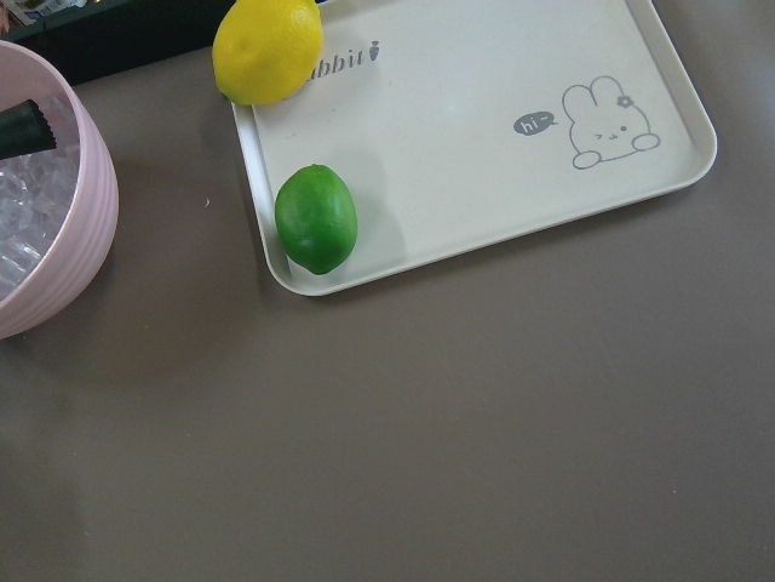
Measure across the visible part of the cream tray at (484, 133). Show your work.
Actual size ~ 30.9 cm
Edge pixels: (247, 171), (672, 44)
Apparent size = sqrt((672 - 247)**2 + (171 - 44)**2) = 444 px
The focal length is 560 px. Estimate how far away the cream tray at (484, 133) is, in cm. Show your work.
Distance from the camera = focal length * actual size / apparent size = 560 * 30.9 / 444 = 39.0 cm
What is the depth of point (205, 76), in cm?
43.8
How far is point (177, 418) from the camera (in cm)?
37.5
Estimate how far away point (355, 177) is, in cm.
40.0
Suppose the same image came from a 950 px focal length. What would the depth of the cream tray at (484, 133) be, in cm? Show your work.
Distance from the camera = focal length * actual size / apparent size = 950 * 30.9 / 444 = 66.1 cm
